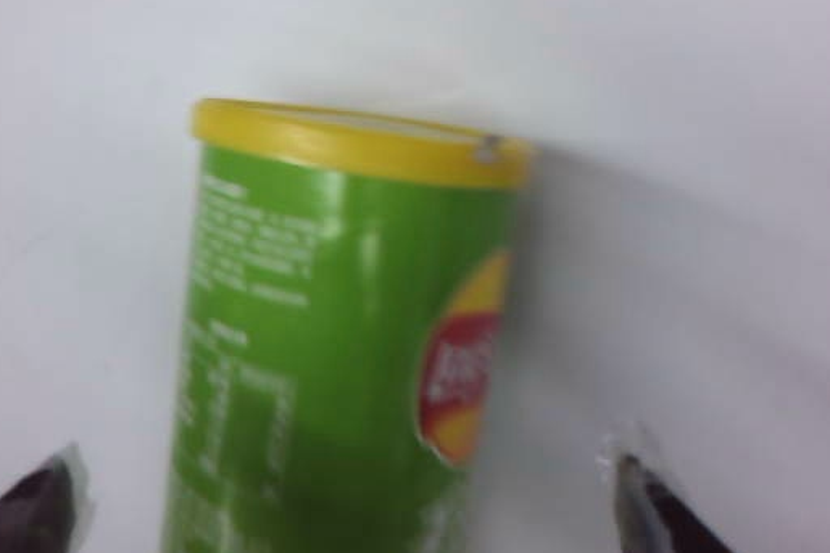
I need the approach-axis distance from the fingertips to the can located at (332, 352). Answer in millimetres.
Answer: 30
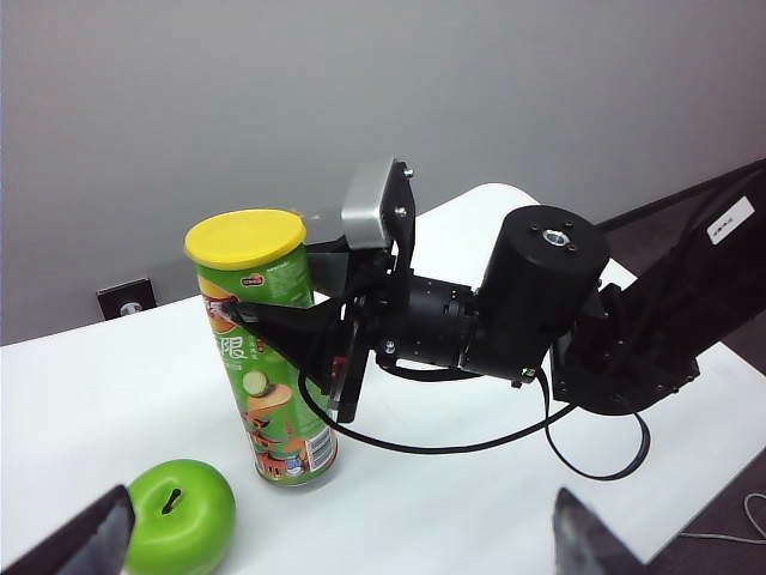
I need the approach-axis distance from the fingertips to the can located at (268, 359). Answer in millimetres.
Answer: 212
